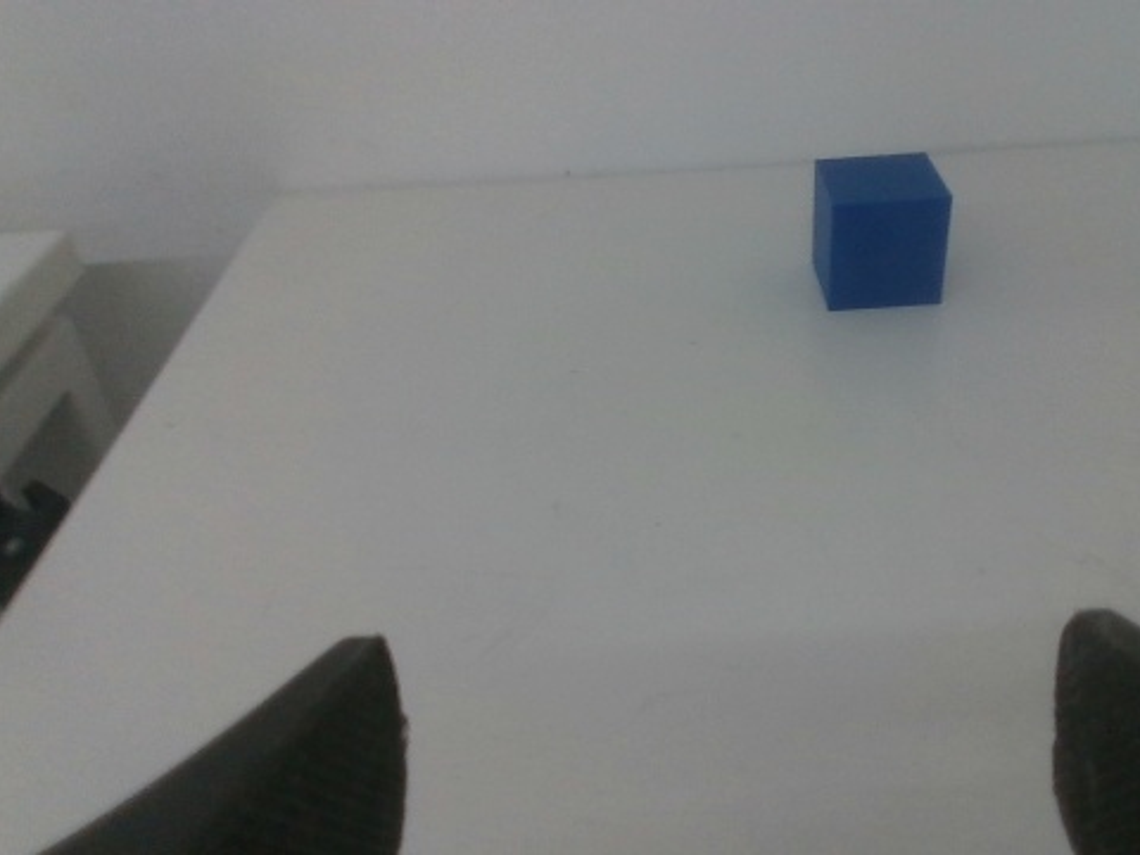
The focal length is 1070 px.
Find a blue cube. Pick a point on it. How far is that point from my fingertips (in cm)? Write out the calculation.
Where the fingertips would meet: pixel (737, 707), depth ≈ 11.9 cm
Blue cube: pixel (879, 193), depth ≈ 44.2 cm
Forward = object depth - fingertip depth = 44.2 - 11.9 = 32.3 cm
Right of the fingertips ≈ 6.9 cm
Down from the fingertips ≈ -12.7 cm
Straight-line distance = √(forward² + right² + down²) = √(32.3² + 6.9² + (-12.7)²) = 35.4 cm
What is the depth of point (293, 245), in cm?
55.7
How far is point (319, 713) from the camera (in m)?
0.10
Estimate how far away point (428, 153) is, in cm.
59.8
